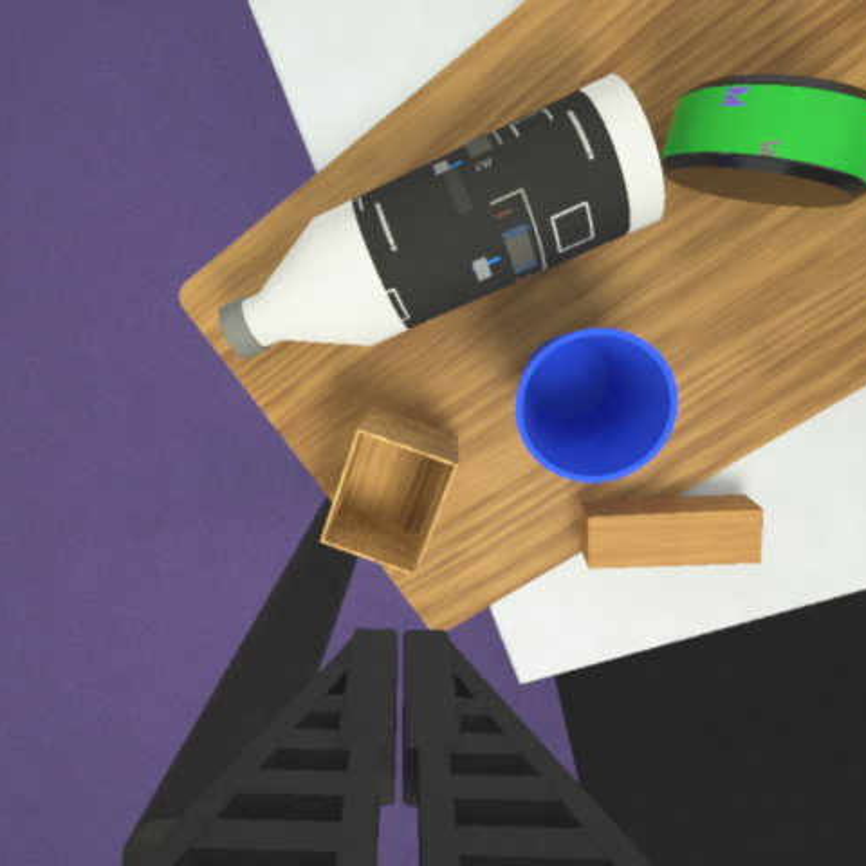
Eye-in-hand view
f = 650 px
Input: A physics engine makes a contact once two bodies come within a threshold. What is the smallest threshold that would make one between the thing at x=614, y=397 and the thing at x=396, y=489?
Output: 36 millimetres
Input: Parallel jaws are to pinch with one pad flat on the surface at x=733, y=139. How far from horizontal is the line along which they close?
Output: 51°
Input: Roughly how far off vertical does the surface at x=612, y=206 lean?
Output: 55°
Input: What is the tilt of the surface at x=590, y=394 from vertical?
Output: 89°
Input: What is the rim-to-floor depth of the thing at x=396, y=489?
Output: 54 millimetres
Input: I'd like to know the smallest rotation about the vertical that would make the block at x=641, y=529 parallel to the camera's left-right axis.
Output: 4°
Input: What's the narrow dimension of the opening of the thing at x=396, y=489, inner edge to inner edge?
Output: 50 millimetres
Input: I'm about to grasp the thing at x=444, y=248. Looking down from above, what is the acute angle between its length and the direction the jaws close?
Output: 24°
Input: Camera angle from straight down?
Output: 14°
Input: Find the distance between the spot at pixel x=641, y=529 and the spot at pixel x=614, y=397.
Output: 74 millimetres
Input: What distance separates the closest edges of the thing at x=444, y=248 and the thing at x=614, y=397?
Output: 32 millimetres
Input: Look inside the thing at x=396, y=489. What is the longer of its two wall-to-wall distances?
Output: 62 millimetres
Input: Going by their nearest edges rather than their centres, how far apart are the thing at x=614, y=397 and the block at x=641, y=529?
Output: 44 millimetres
